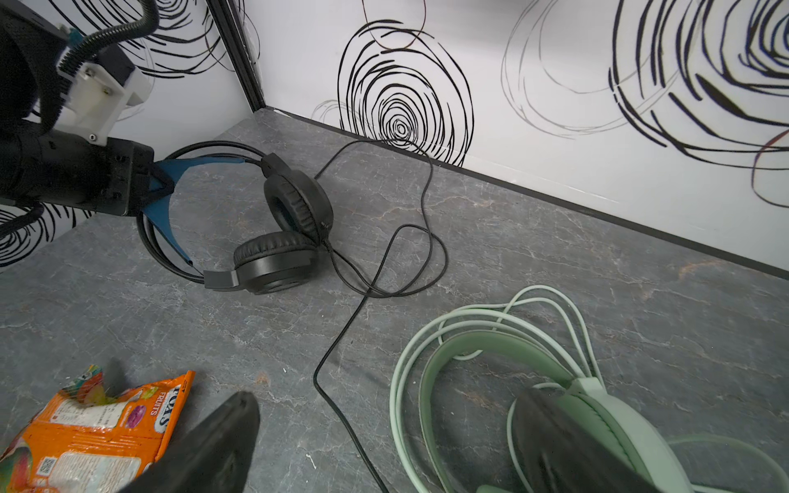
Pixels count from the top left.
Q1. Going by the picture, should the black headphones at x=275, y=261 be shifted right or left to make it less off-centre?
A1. right

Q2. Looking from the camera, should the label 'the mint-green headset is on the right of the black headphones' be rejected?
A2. no

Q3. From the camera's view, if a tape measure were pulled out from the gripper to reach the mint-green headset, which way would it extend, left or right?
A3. right

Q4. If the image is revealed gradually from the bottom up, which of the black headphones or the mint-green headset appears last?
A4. the black headphones

